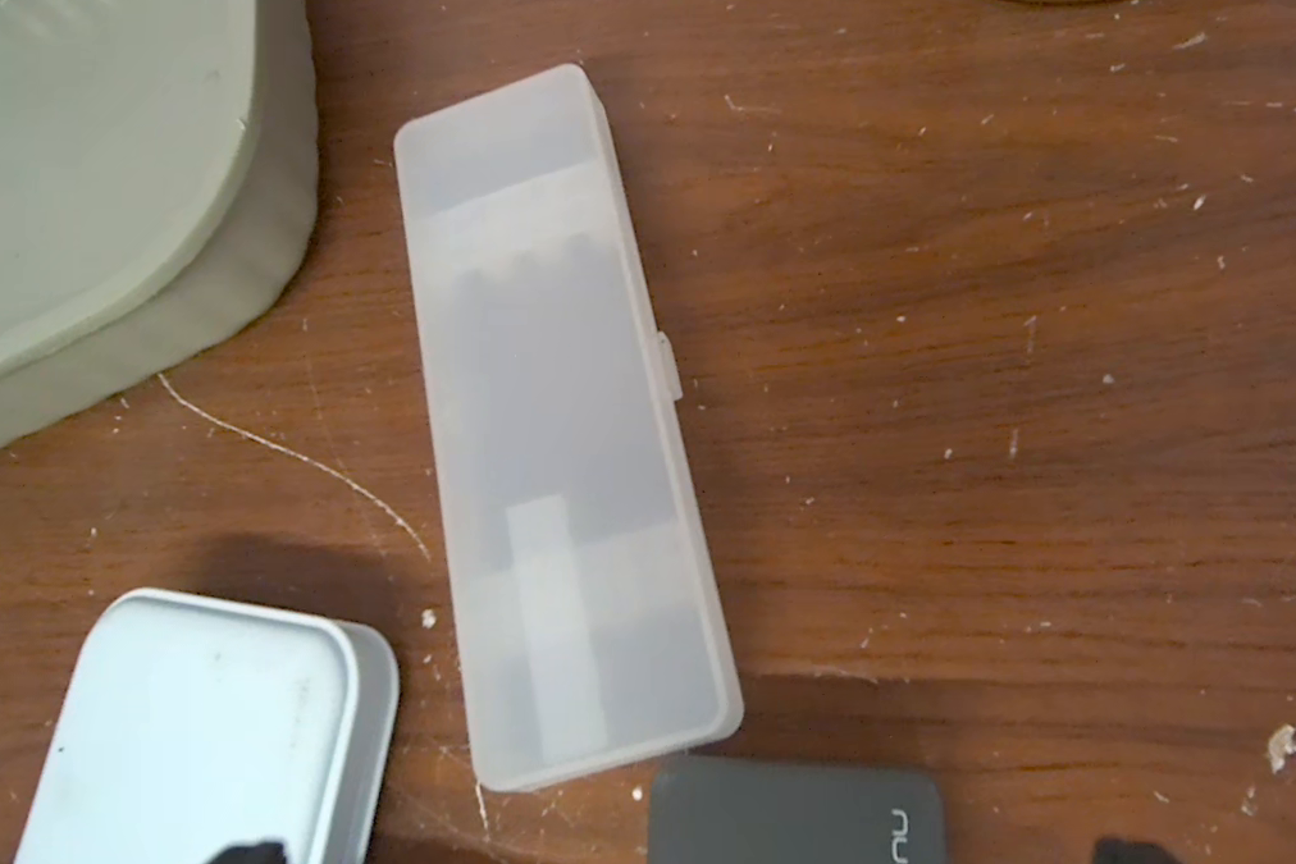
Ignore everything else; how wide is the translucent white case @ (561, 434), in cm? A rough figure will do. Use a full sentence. From the image, the width of the translucent white case @ (561, 434) is estimated at 7 cm.
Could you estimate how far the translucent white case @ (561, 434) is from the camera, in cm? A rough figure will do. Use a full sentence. The translucent white case @ (561, 434) is at a depth of 25 cm.
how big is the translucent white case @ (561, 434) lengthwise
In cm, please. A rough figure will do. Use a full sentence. In the real world, the longest dimension of the translucent white case @ (561, 434) is about 20 cm.
